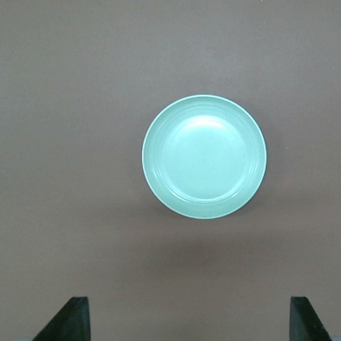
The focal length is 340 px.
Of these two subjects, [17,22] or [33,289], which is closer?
[17,22]

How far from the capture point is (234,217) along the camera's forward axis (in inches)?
22.31

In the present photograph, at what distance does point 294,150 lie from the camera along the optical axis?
1.776 feet

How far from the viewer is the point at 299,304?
0.14 meters

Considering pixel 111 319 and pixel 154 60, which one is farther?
pixel 111 319

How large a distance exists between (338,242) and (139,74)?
436 mm

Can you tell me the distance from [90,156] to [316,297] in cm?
46.0

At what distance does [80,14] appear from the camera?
0.56 meters

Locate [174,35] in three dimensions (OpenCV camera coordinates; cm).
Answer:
(0.8, -21.3, 54.2)

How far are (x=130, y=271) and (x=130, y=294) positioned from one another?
0.139 ft

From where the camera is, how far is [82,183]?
0.59 meters

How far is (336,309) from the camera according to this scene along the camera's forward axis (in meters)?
0.56

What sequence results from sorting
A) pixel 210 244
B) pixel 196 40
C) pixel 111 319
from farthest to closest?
1. pixel 111 319
2. pixel 210 244
3. pixel 196 40

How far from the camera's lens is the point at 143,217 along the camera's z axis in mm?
585

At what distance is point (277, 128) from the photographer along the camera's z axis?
0.54 metres

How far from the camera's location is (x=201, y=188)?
56.0 cm

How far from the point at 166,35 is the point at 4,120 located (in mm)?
300

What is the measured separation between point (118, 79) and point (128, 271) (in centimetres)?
32.6

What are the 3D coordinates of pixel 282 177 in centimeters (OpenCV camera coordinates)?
(18.6, 1.2, 54.9)

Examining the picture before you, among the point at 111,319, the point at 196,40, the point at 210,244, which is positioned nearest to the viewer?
the point at 196,40

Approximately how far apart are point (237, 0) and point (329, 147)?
0.907ft

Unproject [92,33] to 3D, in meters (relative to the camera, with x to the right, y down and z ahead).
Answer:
(-0.121, -0.216, 0.557)

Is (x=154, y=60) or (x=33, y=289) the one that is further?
(x=33, y=289)
